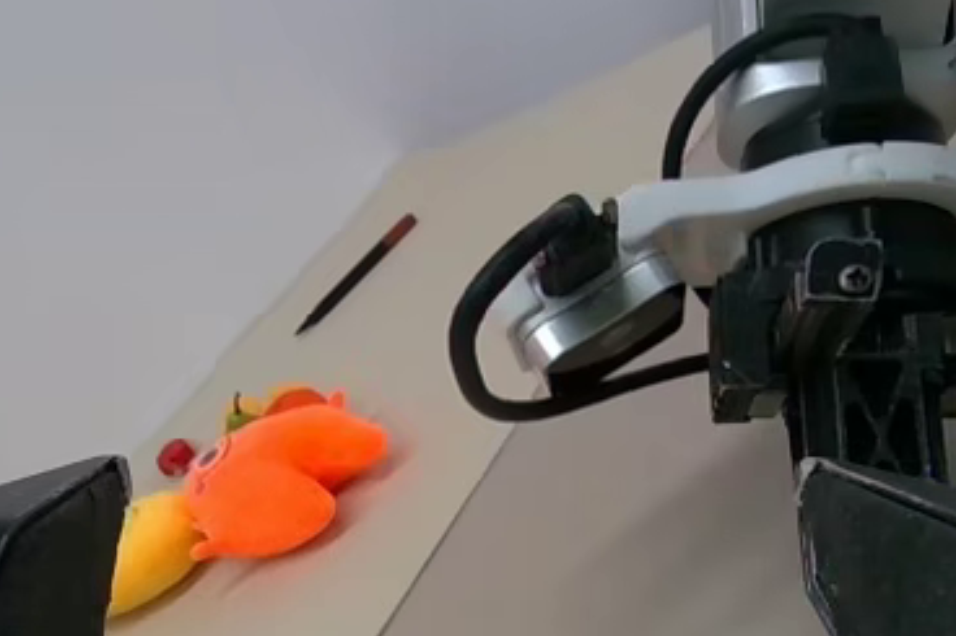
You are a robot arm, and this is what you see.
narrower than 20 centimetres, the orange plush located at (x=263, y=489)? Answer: yes
